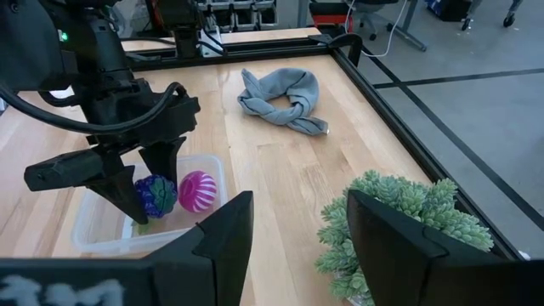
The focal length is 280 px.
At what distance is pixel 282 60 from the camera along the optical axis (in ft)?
2.305

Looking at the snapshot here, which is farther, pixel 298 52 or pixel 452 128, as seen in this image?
pixel 452 128

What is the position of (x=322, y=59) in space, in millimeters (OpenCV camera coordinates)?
(126, -248, 711)

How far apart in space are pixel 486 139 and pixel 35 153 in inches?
88.02

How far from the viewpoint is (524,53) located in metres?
2.696

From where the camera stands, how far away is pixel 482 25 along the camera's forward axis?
3234 millimetres

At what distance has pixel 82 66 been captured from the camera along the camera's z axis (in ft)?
0.775

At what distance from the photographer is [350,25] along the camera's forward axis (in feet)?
8.684

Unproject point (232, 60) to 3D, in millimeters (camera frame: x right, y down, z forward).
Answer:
(-103, -234, 684)

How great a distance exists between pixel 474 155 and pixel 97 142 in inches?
78.68

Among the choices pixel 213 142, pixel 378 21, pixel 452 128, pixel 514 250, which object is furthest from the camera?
pixel 378 21

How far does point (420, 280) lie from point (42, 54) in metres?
0.249

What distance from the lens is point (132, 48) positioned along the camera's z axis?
0.724 metres

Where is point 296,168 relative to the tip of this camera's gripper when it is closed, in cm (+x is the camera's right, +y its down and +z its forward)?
(2.5, 0.4, 33.2)

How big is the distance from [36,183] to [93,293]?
248 millimetres

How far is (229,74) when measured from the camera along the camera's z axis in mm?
650

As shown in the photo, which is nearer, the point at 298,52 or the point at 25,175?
the point at 25,175

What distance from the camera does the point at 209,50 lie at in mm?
687

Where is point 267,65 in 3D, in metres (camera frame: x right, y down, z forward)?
(-0.016, -0.220, 0.680)

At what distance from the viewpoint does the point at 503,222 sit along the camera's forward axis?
135.2cm

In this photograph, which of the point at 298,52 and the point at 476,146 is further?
the point at 476,146

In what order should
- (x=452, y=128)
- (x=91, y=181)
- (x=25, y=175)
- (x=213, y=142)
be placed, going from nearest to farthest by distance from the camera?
(x=25, y=175)
(x=91, y=181)
(x=213, y=142)
(x=452, y=128)

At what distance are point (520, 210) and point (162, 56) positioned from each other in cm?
178.6

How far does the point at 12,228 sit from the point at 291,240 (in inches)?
14.45

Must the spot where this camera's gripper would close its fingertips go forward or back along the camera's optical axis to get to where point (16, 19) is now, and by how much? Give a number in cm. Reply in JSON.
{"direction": "forward", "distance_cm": 6.8}

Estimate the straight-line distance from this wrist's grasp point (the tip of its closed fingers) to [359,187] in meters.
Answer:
0.187

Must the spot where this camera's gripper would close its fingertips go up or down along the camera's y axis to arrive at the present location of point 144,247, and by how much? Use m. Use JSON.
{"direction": "down", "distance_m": 0.084}
